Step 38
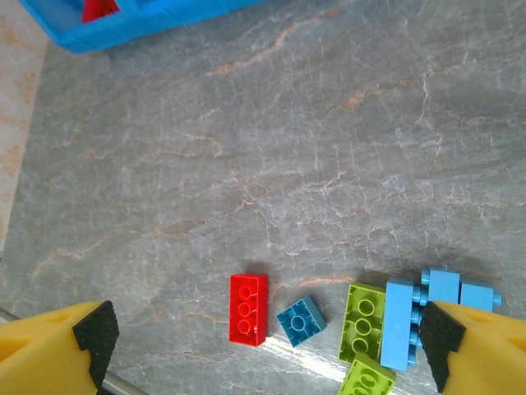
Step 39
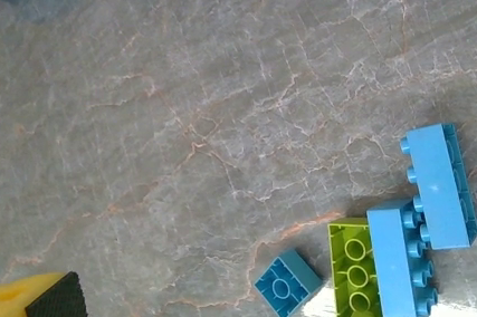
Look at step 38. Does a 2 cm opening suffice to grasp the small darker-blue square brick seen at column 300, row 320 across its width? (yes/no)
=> no
